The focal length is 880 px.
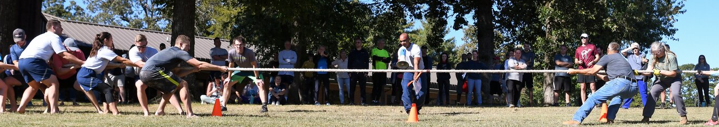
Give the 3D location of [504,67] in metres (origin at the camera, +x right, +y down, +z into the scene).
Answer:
(3.32, 0.10, 20.07)

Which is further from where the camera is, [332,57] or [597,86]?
[332,57]

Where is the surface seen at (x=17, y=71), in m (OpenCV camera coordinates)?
(-5.36, 0.12, 14.35)

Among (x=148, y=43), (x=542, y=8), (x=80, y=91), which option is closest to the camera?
(x=80, y=91)

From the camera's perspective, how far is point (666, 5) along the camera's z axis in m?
46.5

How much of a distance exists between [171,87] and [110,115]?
44.1 inches

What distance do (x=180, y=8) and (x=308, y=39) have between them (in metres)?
7.36

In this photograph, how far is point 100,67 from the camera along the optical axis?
12.6 meters

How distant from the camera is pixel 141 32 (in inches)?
1445

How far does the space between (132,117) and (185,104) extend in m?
0.71

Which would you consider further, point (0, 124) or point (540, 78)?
point (540, 78)

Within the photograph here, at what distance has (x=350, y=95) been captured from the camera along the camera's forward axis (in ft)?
63.2

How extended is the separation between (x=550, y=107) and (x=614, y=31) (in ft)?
50.8

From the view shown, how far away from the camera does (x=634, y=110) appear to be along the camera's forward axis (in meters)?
16.1

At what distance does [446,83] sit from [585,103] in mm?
9873

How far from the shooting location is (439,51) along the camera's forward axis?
28026 mm

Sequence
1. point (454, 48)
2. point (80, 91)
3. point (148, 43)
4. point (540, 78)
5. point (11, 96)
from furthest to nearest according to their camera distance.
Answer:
point (454, 48) > point (540, 78) > point (148, 43) > point (80, 91) > point (11, 96)

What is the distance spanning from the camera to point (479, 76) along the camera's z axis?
787 inches

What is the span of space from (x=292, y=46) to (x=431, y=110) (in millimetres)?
9162

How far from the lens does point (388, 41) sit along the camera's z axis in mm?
28147

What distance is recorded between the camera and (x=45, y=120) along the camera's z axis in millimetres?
10615

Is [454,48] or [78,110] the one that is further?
[454,48]

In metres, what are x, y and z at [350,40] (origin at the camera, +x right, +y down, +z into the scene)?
(-0.27, -0.71, 27.38)
